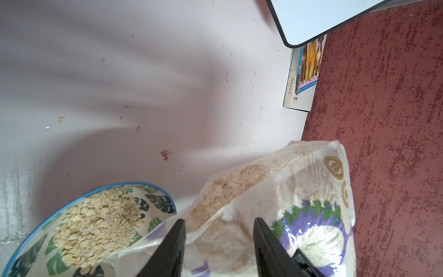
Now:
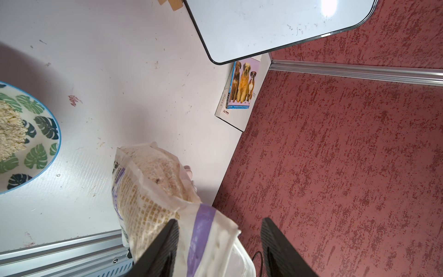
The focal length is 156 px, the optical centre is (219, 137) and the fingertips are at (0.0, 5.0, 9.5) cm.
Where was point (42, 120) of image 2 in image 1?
[154, 197]
